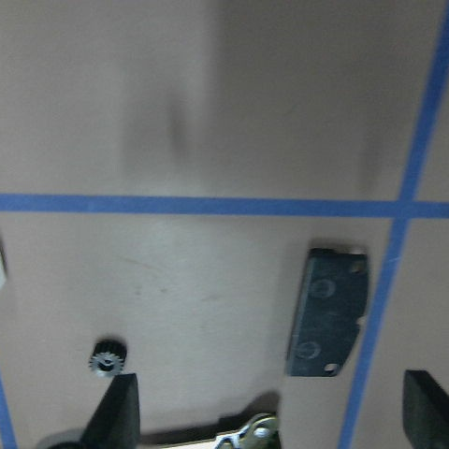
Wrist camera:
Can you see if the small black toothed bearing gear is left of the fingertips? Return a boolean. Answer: True
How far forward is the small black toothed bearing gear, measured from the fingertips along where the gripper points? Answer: About 3.8 in.
